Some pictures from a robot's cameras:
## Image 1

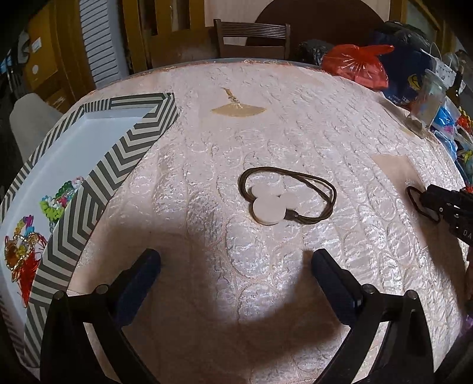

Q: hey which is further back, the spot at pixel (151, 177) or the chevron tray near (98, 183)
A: the spot at pixel (151, 177)
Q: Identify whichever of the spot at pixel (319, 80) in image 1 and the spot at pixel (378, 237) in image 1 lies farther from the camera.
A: the spot at pixel (319, 80) in image 1
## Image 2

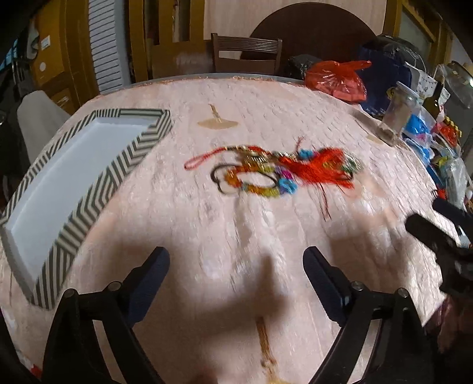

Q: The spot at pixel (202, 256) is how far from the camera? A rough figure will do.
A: 0.16 metres
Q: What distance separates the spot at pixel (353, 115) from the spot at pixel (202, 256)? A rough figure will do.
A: 0.54 metres
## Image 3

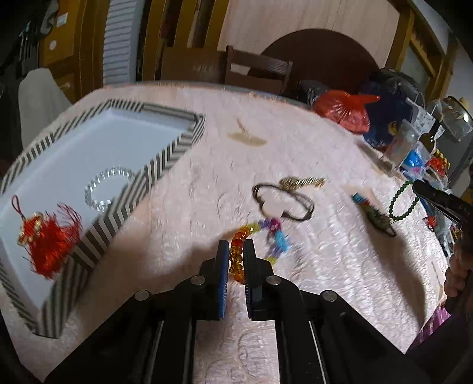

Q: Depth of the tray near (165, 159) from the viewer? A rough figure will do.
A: 0.19 metres
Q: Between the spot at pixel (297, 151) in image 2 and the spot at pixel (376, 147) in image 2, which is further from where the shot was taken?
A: the spot at pixel (376, 147) in image 2
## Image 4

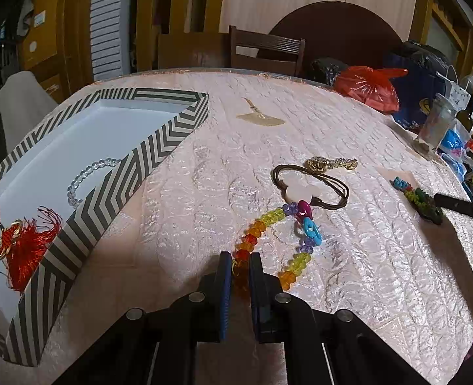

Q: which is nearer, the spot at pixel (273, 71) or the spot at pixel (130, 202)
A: the spot at pixel (130, 202)
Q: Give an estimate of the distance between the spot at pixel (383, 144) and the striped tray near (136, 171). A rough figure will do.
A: 0.41 metres
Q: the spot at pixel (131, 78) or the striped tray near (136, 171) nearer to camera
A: the striped tray near (136, 171)
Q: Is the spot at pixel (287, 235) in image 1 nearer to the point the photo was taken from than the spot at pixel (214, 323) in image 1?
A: no
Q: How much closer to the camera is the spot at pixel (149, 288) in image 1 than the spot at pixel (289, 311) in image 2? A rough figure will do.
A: 0.04 metres
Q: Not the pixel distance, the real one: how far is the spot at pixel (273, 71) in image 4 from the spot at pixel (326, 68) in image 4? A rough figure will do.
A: 0.27 metres
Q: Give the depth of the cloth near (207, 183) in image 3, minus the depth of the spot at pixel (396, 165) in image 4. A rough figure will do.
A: -0.05 metres
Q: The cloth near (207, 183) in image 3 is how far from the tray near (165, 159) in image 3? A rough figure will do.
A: 0.06 metres
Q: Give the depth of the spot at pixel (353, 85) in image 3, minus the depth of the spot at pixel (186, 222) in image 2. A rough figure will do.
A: 0.79 metres
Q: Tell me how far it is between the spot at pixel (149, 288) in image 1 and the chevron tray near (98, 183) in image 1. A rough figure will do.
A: 0.09 metres
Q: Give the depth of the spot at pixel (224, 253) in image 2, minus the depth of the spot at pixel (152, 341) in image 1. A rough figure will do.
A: 0.08 metres
